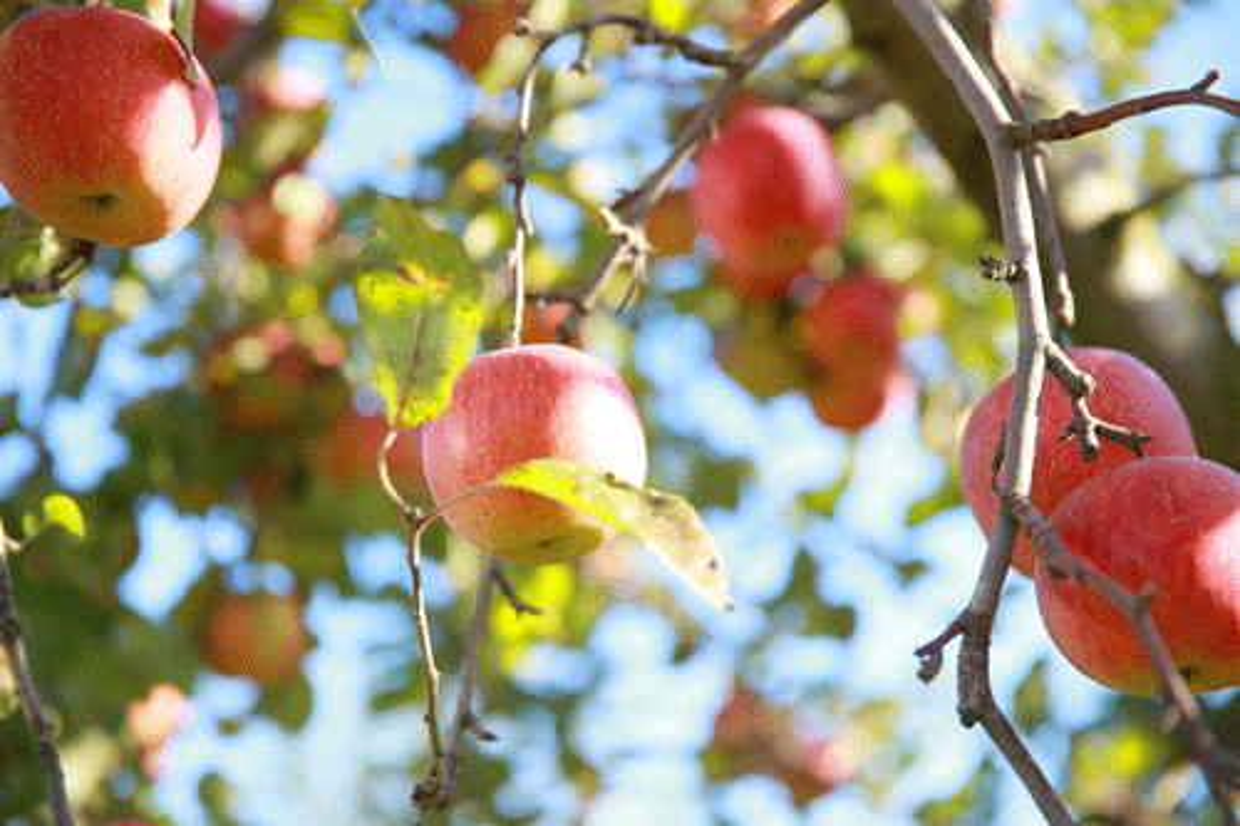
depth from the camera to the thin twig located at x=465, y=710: 62 cm
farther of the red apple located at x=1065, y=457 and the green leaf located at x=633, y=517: The red apple
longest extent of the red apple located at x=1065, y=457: 8 cm
